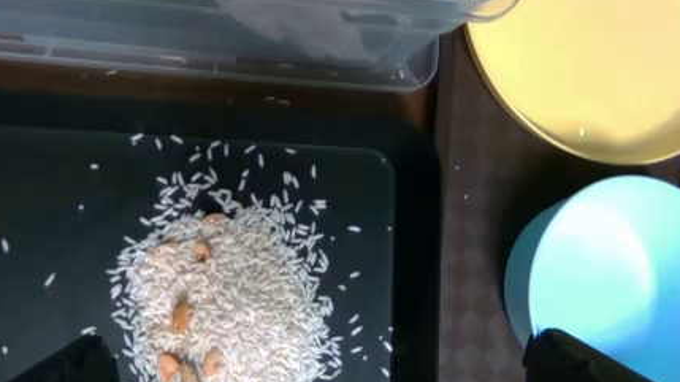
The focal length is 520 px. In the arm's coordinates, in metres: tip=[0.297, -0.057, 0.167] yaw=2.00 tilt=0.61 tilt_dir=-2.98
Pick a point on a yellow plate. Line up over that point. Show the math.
Yellow plate: at (614, 57)
Where the gripper would land: (251, 287)
Error right in the picture ≈ 0.216 m
Error up in the picture ≈ 0.135 m
Picture right, in the arm's axes = (cos(yaw), sin(yaw)) = (cos(2.00), sin(2.00)) = (-0.416, 0.909)
Picture up, in the arm's axes = (-sin(yaw), cos(yaw)) = (-0.909, -0.416)
Move = error right × picture right + error up × picture up = 0.216 × (-0.416, 0.909) + 0.135 × (-0.909, -0.416) = (-0.213, 0.140) m
New position = tip + move = (0.297, -0.057) + (-0.213, 0.140) = (0.084, 0.083) m
Distance to move = √((-0.213)² + 0.140²) = 0.255 m
Already lined up (within 0.02 m)? 0.255 ≥ 0.02, so no
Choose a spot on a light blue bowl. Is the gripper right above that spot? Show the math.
Light blue bowl: at (623, 275)
Where the gripper would land: (251, 287)
Error right in the picture ≈ 0.212 m
Error up in the picture ≈ 0.005 m
Picture right, in the arm's axes = (cos(yaw), sin(yaw)) = (cos(2.00), sin(2.00)) = (-0.416, 0.909)
Picture up, in the arm's axes = (-sin(yaw), cos(yaw)) = (-0.909, -0.416)
Move = error right × picture right + error up × picture up = 0.212 × (-0.416, 0.909) + 0.005 × (-0.909, -0.416) = (-0.093, 0.191) m
New position = tip + move = (0.297, -0.057) + (-0.093, 0.191) = (0.204, 0.134) m
Distance to move = √((-0.093)² + 0.191²) = 0.212 m
Lined up (within 0.02 m)? 0.212 ≥ 0.02, so no
